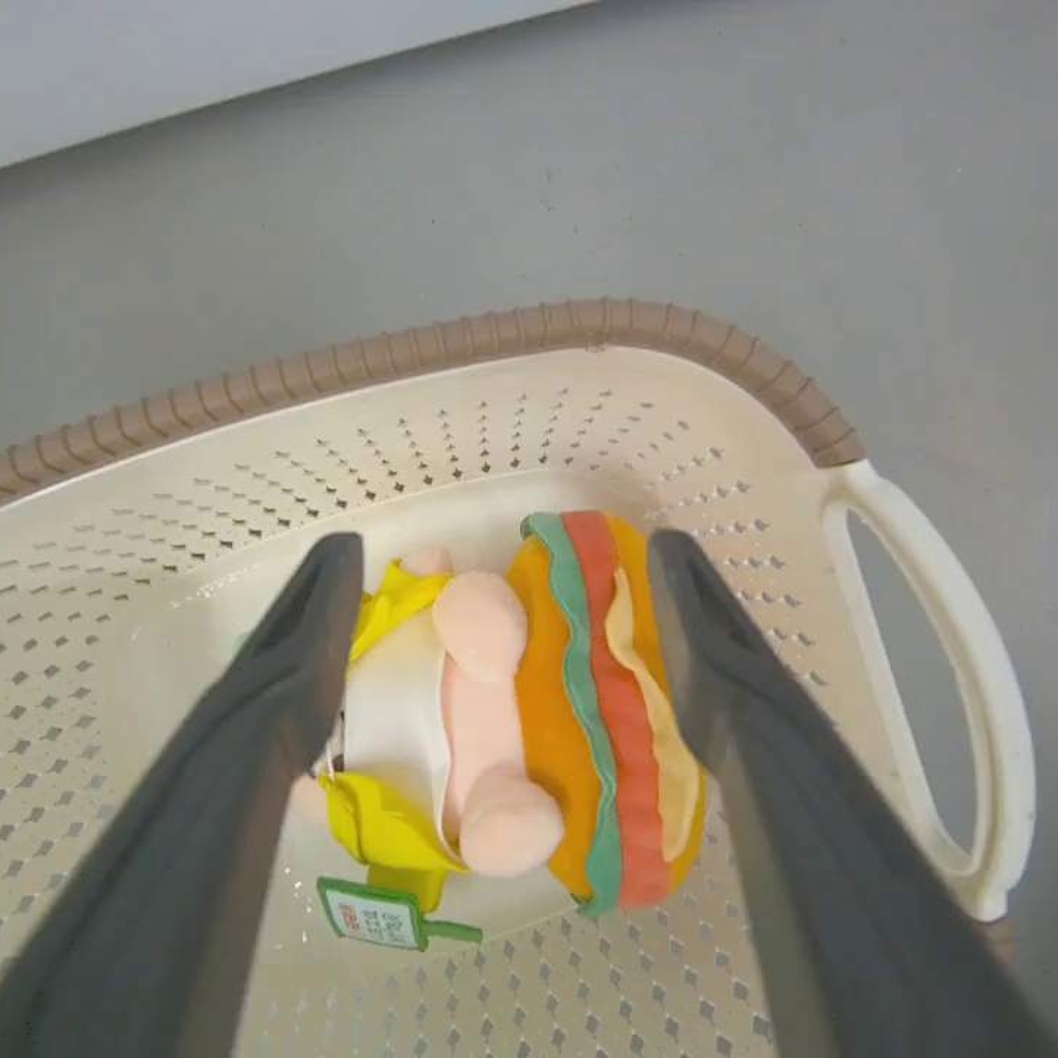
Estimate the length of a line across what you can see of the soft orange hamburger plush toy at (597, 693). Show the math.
Physical size ≈ 13.5 cm
Edge pixels: (557, 514), (644, 904)
Apparent size = √((644 − 557)² + (904 − 514)²) = 400 px
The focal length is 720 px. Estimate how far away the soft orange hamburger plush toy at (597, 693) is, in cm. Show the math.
Distance from the camera = focal length × physical size / apparent size = 720 × 13.5 / 400 = 24.3 cm
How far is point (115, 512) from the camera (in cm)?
21.7
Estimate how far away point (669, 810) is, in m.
0.23
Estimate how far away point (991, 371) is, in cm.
34.2
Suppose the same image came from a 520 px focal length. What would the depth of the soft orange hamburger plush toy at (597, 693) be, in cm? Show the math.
Distance from the camera = focal length × physical size / apparent size = 520 × 13.5 / 400 = 17.6 cm
